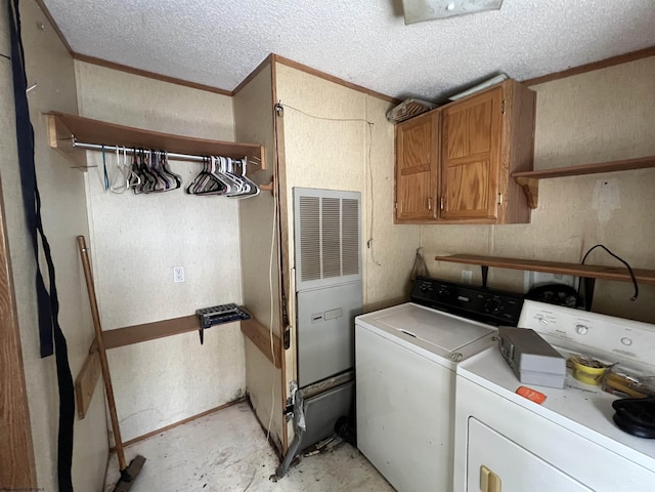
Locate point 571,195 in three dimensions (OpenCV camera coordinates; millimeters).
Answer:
(1402, -291, 1559)

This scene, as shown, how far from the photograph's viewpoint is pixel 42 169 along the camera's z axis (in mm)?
1046

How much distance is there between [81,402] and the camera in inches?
45.1

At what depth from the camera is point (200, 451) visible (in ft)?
5.97

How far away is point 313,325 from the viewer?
1.74 metres

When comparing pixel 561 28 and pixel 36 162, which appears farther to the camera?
pixel 561 28

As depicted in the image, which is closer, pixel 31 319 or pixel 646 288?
pixel 31 319

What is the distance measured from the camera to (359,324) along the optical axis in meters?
1.70

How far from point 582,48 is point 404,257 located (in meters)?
1.53

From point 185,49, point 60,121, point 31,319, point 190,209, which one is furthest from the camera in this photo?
point 190,209

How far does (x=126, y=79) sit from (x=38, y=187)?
1115 mm

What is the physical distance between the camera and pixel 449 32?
4.11ft

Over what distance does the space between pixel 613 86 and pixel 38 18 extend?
2675 mm

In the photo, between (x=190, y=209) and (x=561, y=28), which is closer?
(x=561, y=28)

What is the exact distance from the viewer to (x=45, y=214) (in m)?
1.04

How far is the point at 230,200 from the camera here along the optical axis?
6.94 ft

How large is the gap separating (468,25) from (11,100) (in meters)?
1.72

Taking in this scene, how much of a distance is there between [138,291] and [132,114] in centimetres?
116

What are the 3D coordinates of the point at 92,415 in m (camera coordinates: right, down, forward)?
(-1.24, 0.89, 1.43)

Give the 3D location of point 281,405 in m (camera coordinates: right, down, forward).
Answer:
(-0.28, 0.98, 1.68)

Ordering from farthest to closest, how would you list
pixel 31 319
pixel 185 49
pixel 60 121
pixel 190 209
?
pixel 190 209, pixel 185 49, pixel 60 121, pixel 31 319

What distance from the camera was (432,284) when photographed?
1954 mm

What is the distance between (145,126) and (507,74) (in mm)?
2285
